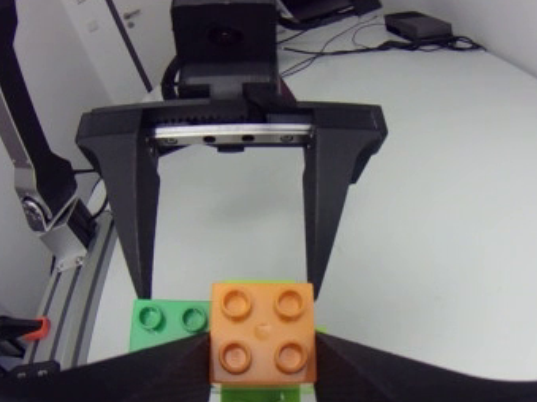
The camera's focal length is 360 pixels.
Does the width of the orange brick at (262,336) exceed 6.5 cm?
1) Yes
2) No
2)
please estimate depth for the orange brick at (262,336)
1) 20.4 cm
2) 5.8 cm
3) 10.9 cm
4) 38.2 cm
3)
